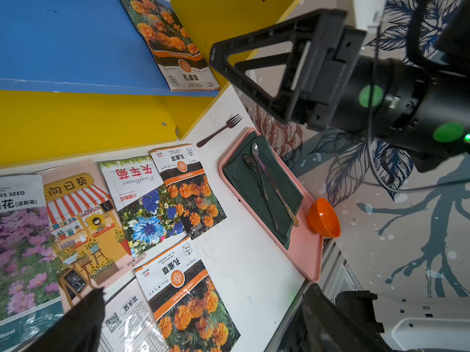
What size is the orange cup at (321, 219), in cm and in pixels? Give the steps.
Physical size: about 11.1 cm
Edge pixels: (311, 205), (336, 237)
Size in the image = sqrt((336 - 311)^2 + (237 - 205)^2) = 41 px
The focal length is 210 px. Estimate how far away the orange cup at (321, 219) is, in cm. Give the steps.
Distance = focal length * physical size / size in the image = 210 * 11.1 / 41 = 56.9 cm
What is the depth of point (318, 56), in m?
0.127
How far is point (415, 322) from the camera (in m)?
0.303
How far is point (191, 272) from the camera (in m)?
0.348
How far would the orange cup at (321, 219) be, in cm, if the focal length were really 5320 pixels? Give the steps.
Distance = focal length * physical size / size in the image = 5320 * 11.1 / 41 = 1440.3 cm
